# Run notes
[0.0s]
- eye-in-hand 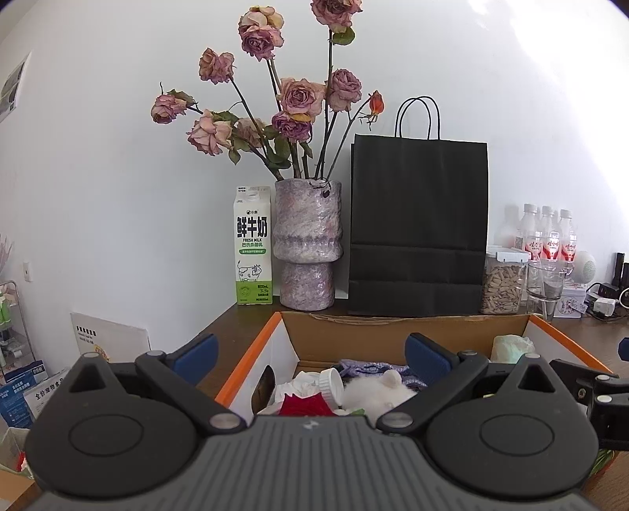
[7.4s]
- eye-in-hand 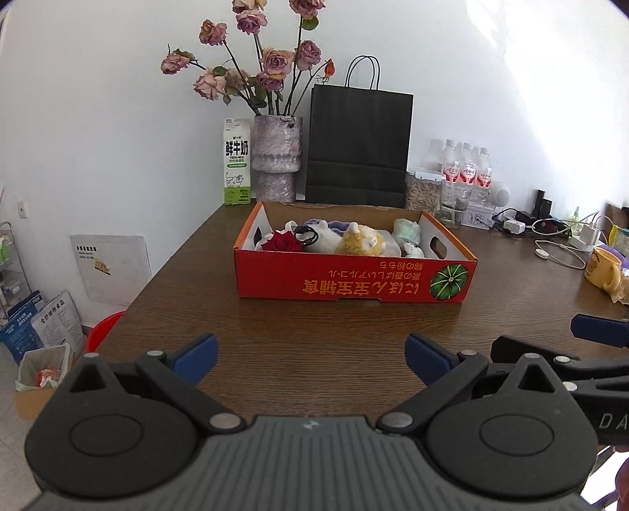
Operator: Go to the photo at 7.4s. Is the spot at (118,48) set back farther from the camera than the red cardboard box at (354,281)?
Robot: Yes
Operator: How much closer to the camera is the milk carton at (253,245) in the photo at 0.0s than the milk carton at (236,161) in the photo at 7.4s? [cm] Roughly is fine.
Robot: 17 cm
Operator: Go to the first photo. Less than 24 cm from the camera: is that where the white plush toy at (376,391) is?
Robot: Yes
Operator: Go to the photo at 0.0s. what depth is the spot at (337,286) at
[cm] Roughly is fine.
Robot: 61 cm
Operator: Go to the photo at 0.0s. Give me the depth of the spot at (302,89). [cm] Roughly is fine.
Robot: 38 cm
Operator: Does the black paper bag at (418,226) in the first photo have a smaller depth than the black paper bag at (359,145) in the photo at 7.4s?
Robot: Yes
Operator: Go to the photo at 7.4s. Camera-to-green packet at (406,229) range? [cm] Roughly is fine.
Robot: 52 cm
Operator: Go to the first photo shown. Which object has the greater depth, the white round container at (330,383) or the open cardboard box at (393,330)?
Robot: The open cardboard box
